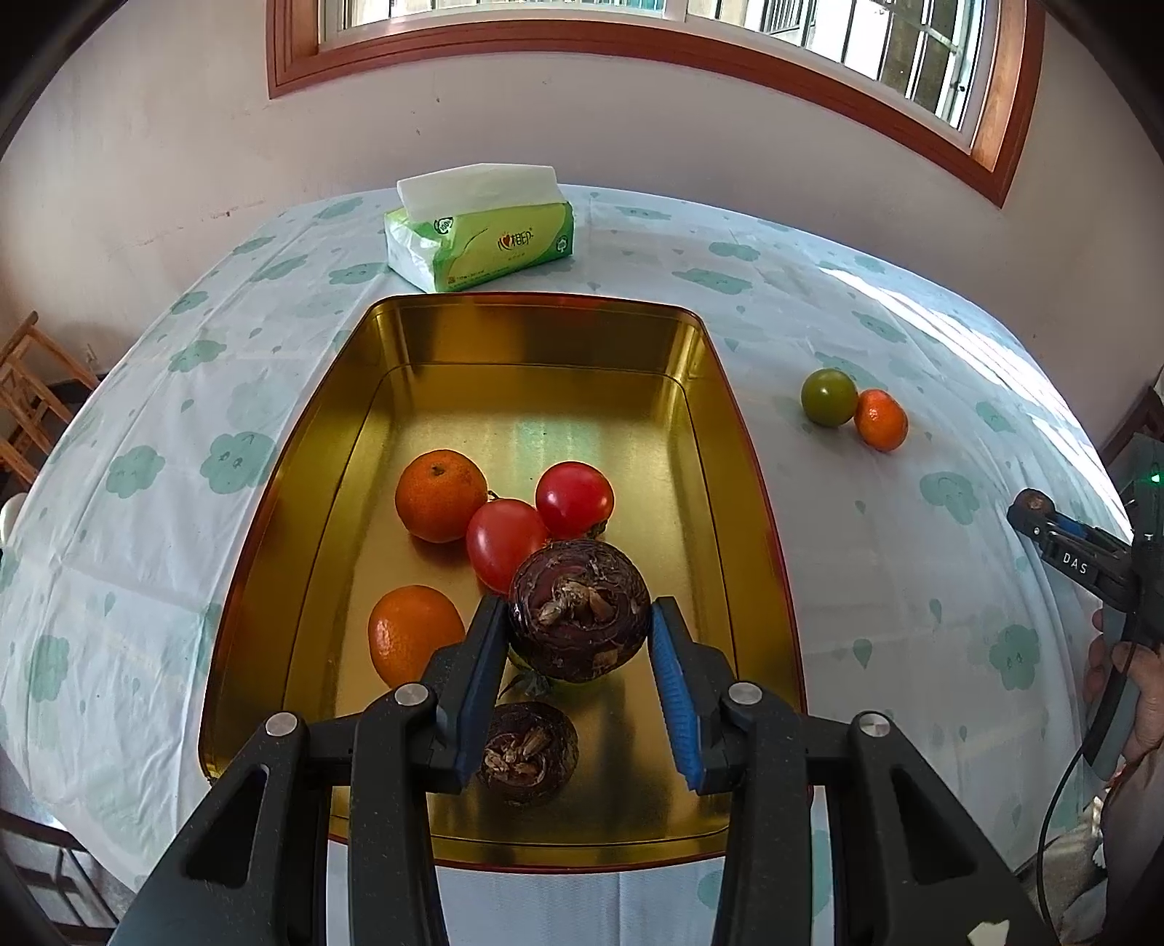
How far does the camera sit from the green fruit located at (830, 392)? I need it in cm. 22.8 centimeters
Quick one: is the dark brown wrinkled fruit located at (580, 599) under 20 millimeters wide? No
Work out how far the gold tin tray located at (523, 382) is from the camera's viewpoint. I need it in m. 0.244 meters
